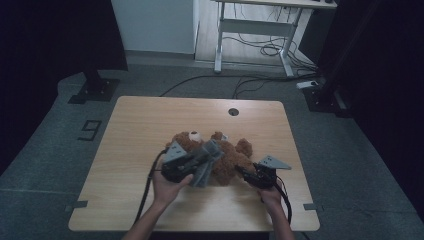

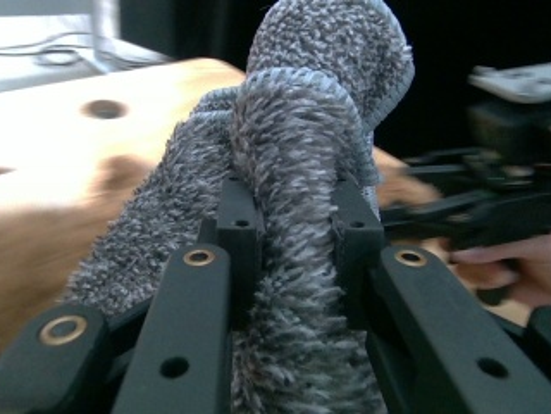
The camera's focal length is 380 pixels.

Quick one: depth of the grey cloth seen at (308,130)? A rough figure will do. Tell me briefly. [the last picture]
Somewhere near 4 in.
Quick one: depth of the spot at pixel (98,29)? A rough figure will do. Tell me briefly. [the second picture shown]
It's about 74 in away.
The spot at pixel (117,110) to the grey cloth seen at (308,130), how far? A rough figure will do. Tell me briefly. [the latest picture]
I'd say 16 in.
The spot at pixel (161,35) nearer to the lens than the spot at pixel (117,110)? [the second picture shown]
No
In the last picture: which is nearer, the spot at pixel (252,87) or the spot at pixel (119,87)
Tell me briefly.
Looks like the spot at pixel (252,87).
